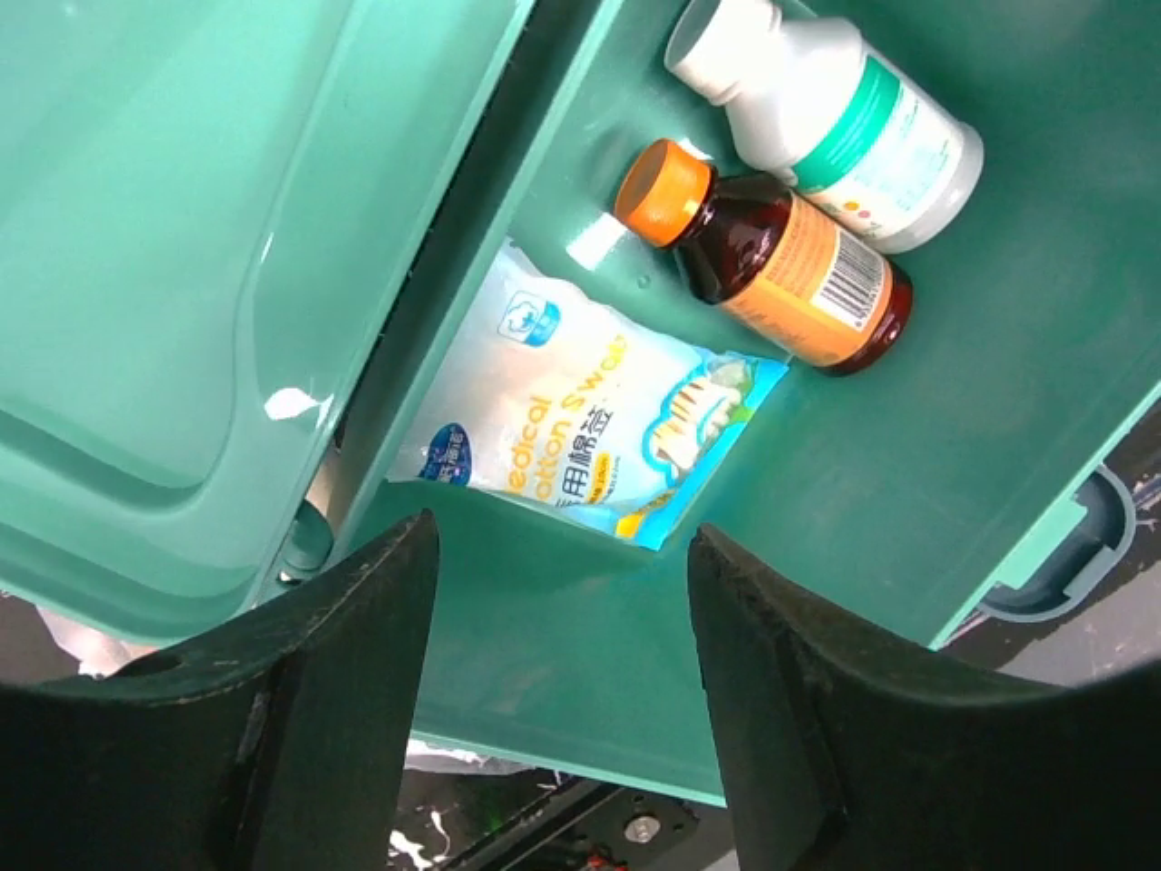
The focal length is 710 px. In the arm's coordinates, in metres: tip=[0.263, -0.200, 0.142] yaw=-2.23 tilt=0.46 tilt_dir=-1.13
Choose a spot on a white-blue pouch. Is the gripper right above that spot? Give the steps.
White-blue pouch: pixel (566, 409)
Spot straight below the gripper: (506, 390)
Gap right in the picture ≈ 0.021 m
Gap up in the picture ≈ -0.010 m
Picture right, in the arm's axes = (cos(yaw), sin(yaw)) = (cos(-2.23), sin(-2.23)) = (-0.612, -0.790)
Picture up, in the arm's axes = (-sin(yaw), cos(yaw)) = (0.790, -0.612)
Move = gap right × picture right + gap up × picture up = 0.021 × (-0.612, -0.790) + (-0.010) × (0.790, -0.612) = (-0.021, -0.010) m
Target = tip + move = (0.263, -0.200) + (-0.021, -0.010) = (0.242, -0.210) m
Length of the move = √((-0.021)² + (-0.010)²) = 0.023 m
Lined up (within 0.02 m)? 0.023 ≥ 0.02, so no
